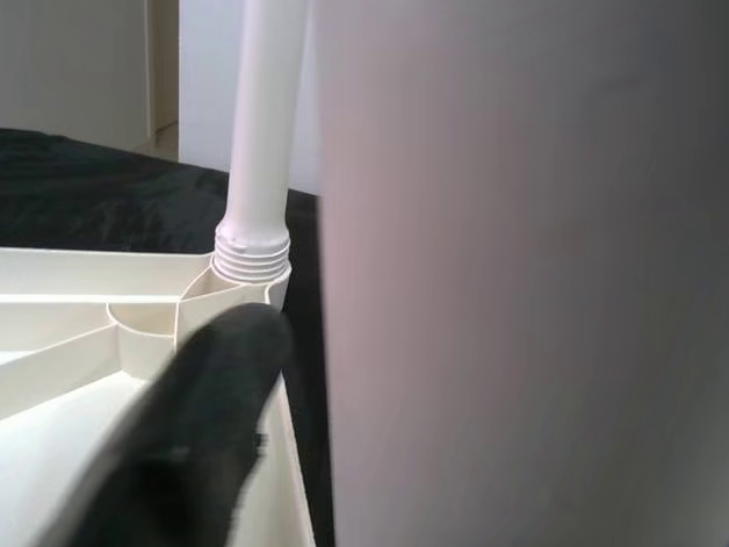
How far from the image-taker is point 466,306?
8.5 centimetres

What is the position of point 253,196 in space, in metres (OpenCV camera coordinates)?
(-0.080, -0.055, 0.338)

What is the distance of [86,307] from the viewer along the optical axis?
303 millimetres

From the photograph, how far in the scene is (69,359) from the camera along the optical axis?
272 millimetres

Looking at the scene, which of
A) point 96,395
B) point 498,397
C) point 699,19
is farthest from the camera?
point 96,395

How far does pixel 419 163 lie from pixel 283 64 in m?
0.25

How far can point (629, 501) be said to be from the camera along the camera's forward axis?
0.163 ft

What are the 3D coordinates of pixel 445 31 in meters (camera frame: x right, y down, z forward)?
(0.012, -0.035, 0.068)

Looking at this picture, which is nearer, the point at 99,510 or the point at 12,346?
the point at 99,510

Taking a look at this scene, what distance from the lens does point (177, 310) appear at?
1.045ft

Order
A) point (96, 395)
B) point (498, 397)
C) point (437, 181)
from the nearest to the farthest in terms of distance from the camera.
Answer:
point (498, 397) < point (437, 181) < point (96, 395)

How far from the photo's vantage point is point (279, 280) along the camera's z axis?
375mm

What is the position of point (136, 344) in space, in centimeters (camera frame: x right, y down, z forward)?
(-14.2, 4.4, 29.1)

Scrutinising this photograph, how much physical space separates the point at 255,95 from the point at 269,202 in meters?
0.07

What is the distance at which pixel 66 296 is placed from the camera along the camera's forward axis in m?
0.35

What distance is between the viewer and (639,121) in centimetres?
3.7

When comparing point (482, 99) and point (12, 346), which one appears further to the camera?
point (12, 346)

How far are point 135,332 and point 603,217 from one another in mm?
298

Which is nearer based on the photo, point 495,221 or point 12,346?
point 495,221

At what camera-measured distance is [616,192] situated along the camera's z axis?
0.132 ft

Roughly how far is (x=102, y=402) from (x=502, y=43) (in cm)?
30.4

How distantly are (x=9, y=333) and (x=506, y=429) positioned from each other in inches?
13.36

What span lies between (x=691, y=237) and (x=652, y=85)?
0.01 meters
